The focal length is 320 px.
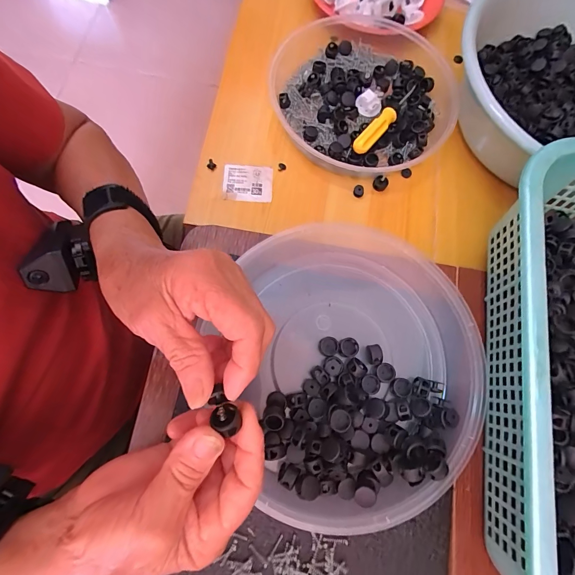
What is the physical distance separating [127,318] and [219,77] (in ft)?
3.795

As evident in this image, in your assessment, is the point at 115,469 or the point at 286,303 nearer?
the point at 115,469

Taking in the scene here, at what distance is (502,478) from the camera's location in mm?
252

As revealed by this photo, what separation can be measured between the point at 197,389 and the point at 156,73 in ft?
4.347

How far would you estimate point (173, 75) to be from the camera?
1124mm

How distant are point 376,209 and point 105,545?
0.389m

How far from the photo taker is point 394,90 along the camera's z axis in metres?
0.425

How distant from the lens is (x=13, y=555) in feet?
0.595

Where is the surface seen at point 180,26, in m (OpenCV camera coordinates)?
(-0.382, -0.934, 1.147)

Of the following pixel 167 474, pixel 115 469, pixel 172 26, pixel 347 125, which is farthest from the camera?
pixel 172 26

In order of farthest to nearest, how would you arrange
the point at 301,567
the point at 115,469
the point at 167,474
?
1. the point at 301,567
2. the point at 115,469
3. the point at 167,474

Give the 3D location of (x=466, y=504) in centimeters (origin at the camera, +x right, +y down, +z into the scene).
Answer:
(15.8, 19.1, 28.2)

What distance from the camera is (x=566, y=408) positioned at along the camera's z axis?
220 mm

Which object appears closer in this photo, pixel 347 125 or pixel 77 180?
pixel 77 180

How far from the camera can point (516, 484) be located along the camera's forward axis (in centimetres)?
23.2

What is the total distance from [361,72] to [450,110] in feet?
0.418

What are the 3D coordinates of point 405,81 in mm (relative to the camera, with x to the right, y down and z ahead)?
(156, -272, 422)

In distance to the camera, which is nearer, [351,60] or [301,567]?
[301,567]

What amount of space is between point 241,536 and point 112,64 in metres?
1.487

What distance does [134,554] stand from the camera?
0.524ft

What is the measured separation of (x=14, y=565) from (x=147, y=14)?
61.29 inches

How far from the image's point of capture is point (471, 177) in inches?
15.56

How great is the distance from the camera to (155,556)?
16.4 centimetres
